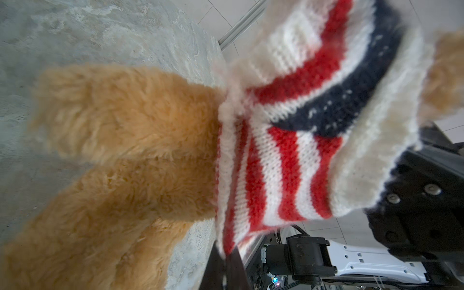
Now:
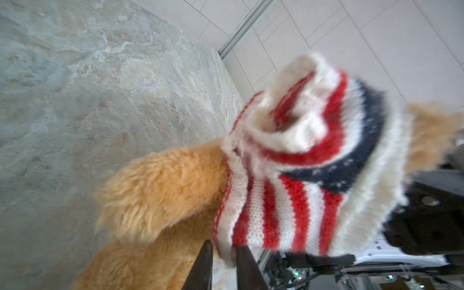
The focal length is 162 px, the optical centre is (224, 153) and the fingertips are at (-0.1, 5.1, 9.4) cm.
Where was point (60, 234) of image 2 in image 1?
out of view
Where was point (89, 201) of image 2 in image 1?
[39, 183]
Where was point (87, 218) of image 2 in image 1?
[33, 204]
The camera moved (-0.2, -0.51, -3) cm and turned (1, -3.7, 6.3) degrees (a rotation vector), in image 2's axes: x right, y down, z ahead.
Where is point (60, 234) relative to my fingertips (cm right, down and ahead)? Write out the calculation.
In image 1: out of view, so can't triangulate
Depth by eye ≈ 17.5 cm
Right of the camera ≈ -17.8 cm
Down from the camera ≈ 8.1 cm
From the fingertips = (right, down, depth) - fingertips = (-17.8, 8.1, 17.5) - (-0.1, 5.1, 9.4) = (-17.7, 3.0, 8.1) cm
Between the fingers? no
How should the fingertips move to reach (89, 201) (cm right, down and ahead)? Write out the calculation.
In image 1: (39, 183)
Lens distortion: small
Corrected for the turn = (39, 183) rotated by (-1, 3.7, -6.3) degrees = (65, 202)
Parallax in x = 65 - 89 = -24 px
Pixels from centre = 65 - 224 = -159 px
Depth = (focal length × move right - pixels from centre × move ahead) / parallax = (162 × (-0.2) - (-159) × (-3)) / (-24) = (-32.4 - 477) / (-24) = -509.4 / (-24) = 21.2 cm
Right of the camera ≈ -17.6 cm
Down from the camera ≈ 5.8 cm
From the fingertips = (right, down, depth) - fingertips = (-17.6, 5.8, 21.2) - (-0.1, 5.1, 9.4) = (-17.5, 0.7, 11.8) cm
Between the fingers? no
